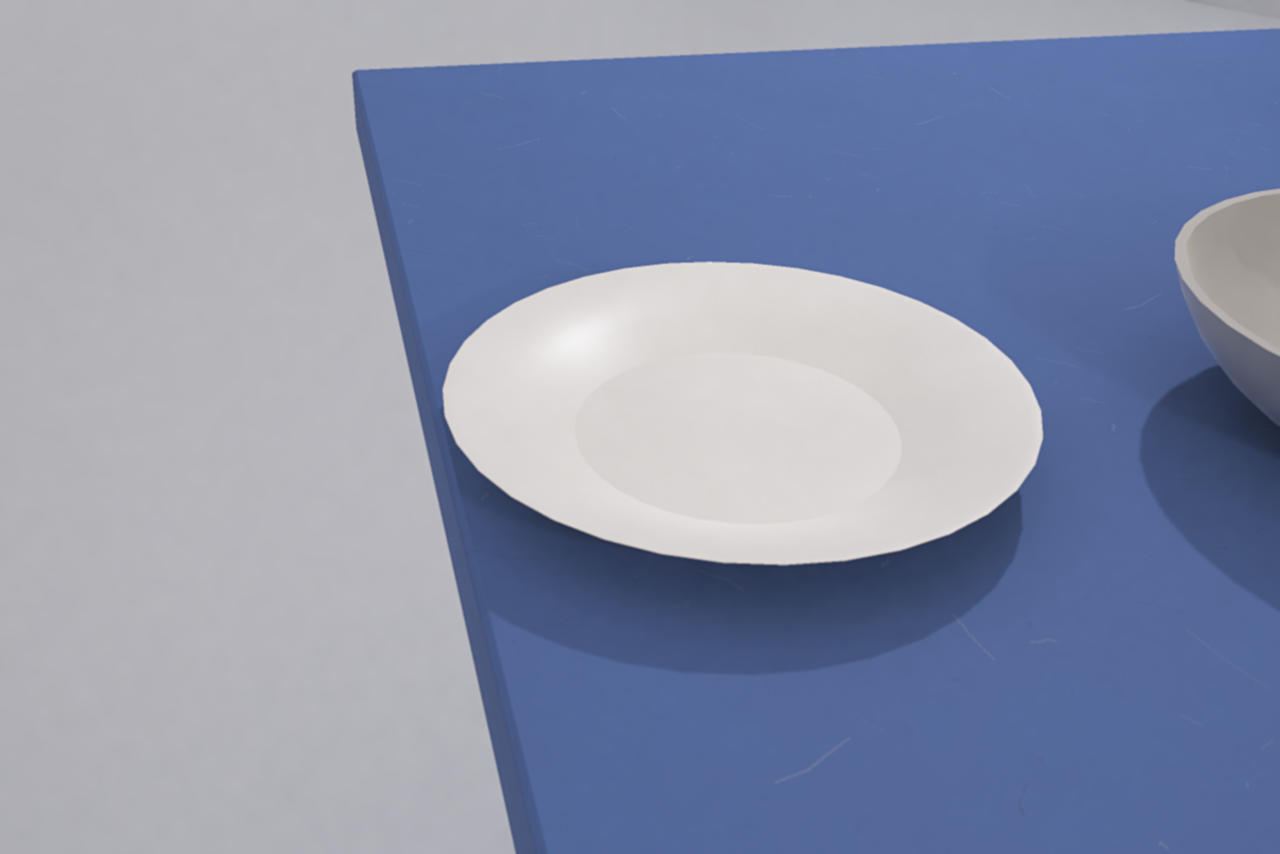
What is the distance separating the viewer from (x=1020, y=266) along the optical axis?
49.0 cm

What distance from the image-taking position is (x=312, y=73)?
2629mm

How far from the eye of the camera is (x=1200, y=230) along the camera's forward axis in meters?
0.418

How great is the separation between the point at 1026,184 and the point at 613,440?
25.2 cm

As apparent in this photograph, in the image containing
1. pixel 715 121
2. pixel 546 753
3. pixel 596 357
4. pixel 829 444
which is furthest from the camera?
pixel 715 121

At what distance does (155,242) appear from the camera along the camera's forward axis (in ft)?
6.515

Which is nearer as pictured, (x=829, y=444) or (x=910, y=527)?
(x=910, y=527)

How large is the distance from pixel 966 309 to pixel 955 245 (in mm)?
50

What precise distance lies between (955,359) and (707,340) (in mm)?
72

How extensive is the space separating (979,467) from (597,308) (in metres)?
0.126

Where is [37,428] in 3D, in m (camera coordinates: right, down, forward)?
(-0.651, 0.002, 1.568)

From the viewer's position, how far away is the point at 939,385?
1.297ft

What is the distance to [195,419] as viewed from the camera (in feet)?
5.226

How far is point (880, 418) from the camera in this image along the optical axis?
0.393 meters

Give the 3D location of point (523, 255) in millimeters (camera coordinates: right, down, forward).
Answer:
(-39, -57, 486)

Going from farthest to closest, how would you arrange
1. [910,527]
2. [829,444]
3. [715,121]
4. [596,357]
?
[715,121] → [596,357] → [829,444] → [910,527]

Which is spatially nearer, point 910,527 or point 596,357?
point 910,527

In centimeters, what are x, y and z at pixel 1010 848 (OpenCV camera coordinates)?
(6.9, 7.8, 26.9)

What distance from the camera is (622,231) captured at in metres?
0.505

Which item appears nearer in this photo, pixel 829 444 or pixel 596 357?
pixel 829 444

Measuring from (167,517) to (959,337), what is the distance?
1172mm

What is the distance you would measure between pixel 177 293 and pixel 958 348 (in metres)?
1.609

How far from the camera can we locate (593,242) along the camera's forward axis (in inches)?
19.55
